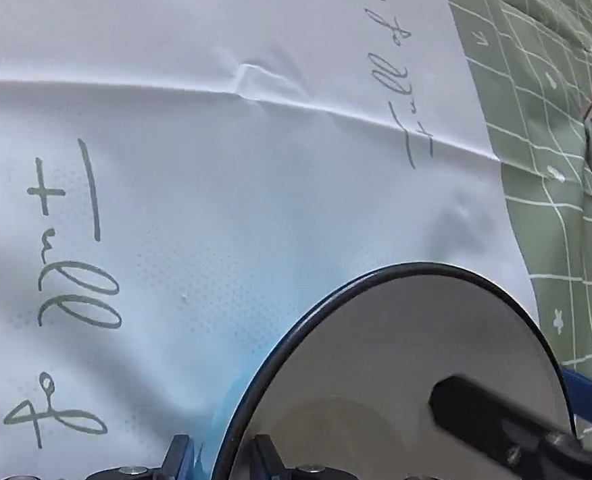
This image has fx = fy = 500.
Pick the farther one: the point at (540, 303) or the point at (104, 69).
The point at (540, 303)
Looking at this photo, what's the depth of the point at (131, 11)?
7.3 inches
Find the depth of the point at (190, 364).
6.2 inches
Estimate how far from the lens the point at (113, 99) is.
6.7 inches
